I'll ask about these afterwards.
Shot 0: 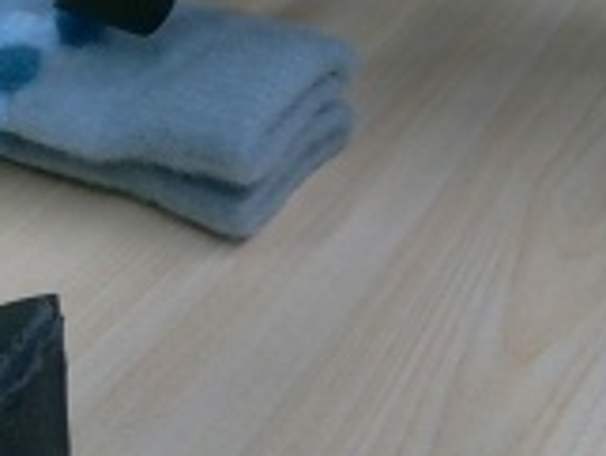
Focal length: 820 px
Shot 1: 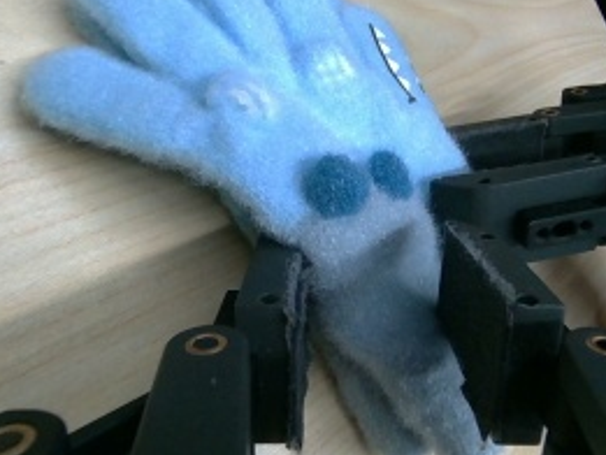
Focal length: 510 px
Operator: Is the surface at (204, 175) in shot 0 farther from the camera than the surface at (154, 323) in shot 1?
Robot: yes
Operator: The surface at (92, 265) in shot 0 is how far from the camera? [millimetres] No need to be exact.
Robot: 188 millimeters
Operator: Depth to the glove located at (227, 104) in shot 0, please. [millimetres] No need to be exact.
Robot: 189 millimeters
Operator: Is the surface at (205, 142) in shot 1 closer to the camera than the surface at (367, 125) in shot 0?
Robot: yes
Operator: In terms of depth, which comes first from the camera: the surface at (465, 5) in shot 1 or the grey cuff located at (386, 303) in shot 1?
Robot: the grey cuff located at (386, 303) in shot 1
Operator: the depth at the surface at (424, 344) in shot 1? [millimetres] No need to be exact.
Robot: 91 millimeters
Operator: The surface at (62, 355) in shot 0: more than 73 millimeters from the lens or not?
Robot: yes
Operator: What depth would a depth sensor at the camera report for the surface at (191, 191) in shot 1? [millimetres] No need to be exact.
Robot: 107 millimeters
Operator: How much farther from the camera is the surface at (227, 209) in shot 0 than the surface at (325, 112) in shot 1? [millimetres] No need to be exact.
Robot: 92 millimeters
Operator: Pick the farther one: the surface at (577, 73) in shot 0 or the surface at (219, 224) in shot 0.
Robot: the surface at (577, 73) in shot 0
